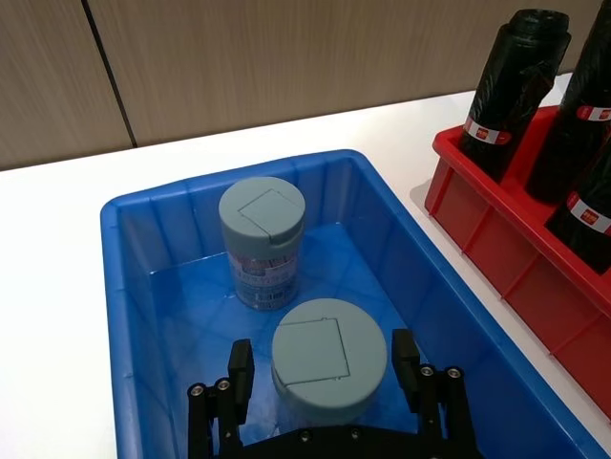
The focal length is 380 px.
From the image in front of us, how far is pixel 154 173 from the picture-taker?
0.350m

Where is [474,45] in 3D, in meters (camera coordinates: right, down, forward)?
(0.205, -0.220, 0.458)

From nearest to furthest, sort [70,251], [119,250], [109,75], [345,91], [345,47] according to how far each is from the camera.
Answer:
[119,250] < [70,251] < [109,75] < [345,47] < [345,91]

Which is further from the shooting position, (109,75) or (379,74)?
(379,74)

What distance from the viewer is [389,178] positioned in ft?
1.207

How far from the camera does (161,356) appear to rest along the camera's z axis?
0.226 meters

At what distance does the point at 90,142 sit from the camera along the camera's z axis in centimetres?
35.6

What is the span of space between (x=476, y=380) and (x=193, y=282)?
187 mm

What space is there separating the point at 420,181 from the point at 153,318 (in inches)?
10.51

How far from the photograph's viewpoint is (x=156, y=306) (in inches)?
9.83

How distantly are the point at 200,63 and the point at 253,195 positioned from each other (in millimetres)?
200

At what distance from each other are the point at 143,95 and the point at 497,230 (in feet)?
1.058

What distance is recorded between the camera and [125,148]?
14.79 inches

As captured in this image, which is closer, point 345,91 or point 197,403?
point 197,403

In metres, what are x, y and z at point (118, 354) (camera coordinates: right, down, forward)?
(-0.081, 0.056, 0.160)

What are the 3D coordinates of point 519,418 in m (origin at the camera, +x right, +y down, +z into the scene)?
(0.098, 0.089, 0.171)

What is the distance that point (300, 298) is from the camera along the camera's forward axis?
0.264m

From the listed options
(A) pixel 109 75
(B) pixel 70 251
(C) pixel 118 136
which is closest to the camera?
(B) pixel 70 251

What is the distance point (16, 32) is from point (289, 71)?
22.7cm

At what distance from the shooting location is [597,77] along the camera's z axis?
27.3 cm

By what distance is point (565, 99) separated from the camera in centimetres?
29.7

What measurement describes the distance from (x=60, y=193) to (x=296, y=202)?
240 millimetres

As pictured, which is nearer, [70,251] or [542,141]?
[70,251]
